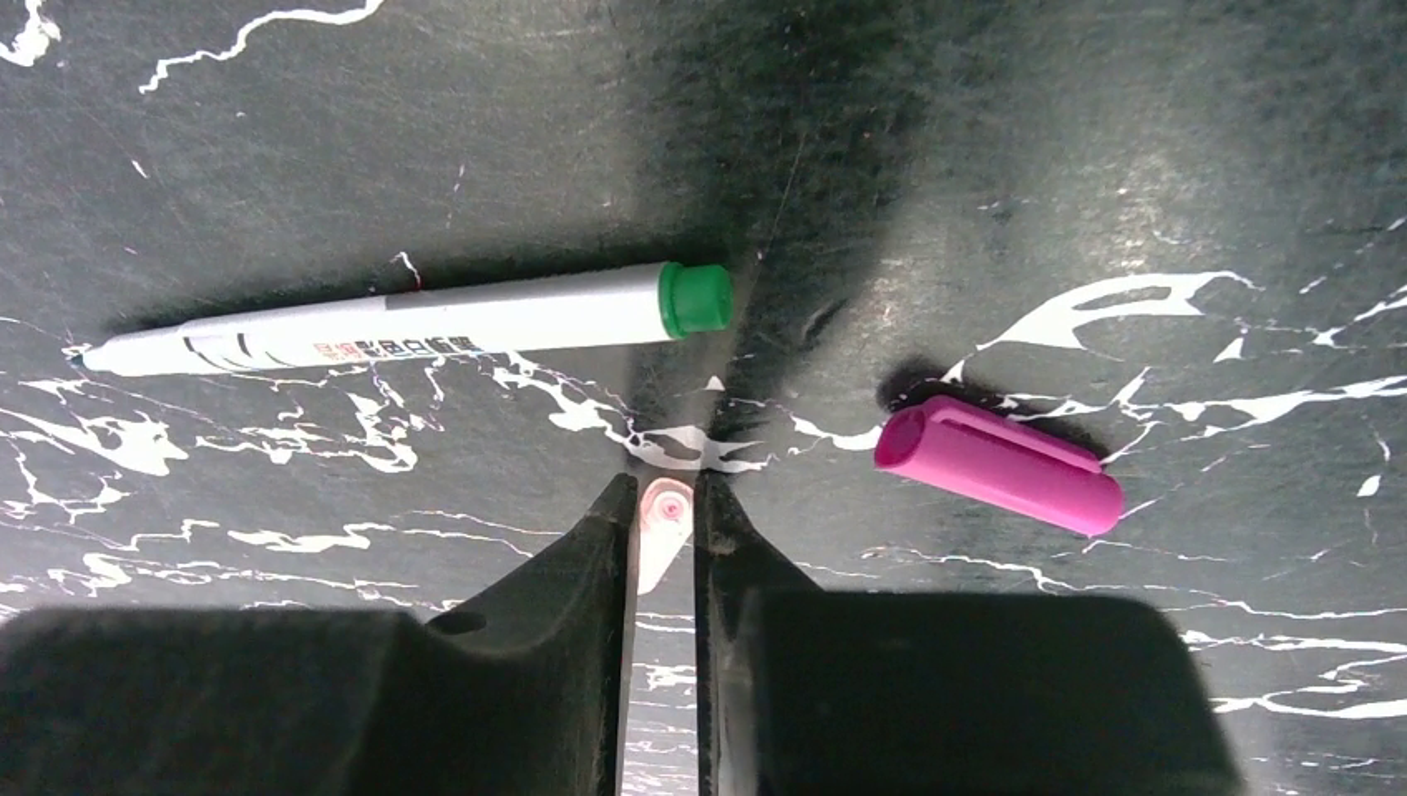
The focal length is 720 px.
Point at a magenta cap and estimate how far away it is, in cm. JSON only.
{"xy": [999, 466], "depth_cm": 11.5}
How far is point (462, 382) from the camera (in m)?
0.134
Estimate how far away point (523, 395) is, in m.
0.135
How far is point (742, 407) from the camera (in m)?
0.126
